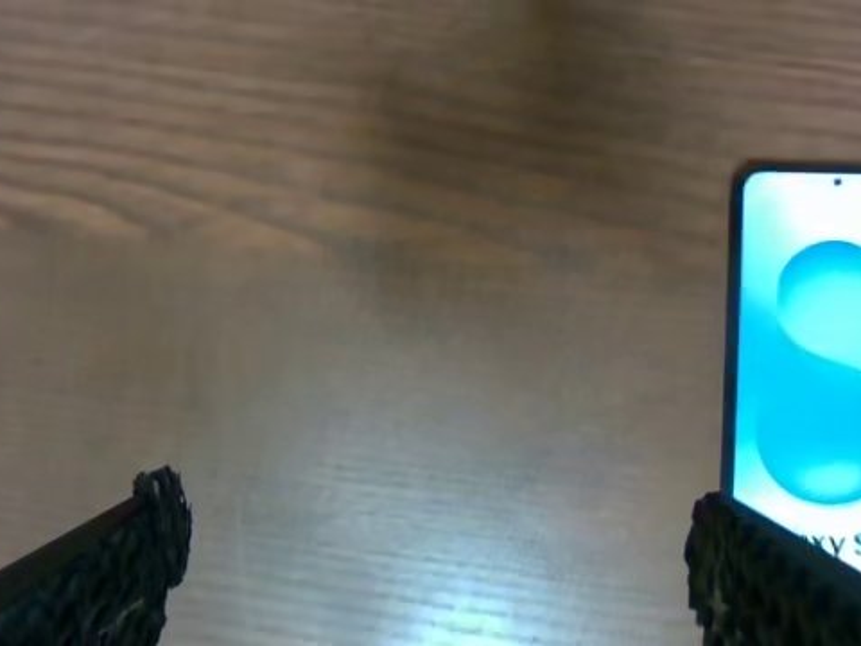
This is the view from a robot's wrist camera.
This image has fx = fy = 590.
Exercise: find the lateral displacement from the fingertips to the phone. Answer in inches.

6 inches to the right, more or less.

